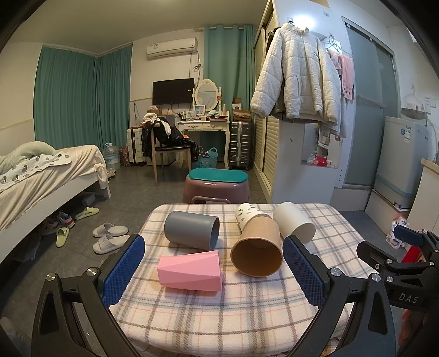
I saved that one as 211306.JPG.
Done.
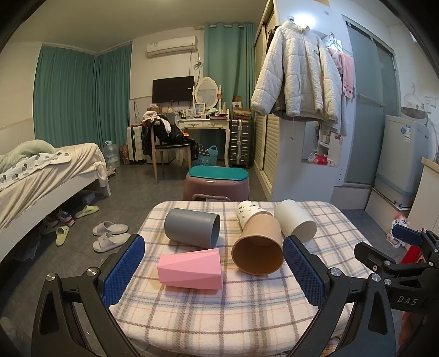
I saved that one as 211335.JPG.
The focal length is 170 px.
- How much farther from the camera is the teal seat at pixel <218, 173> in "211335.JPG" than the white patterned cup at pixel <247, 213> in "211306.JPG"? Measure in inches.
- 20.6 inches
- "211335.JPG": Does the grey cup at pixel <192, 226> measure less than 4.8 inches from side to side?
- yes
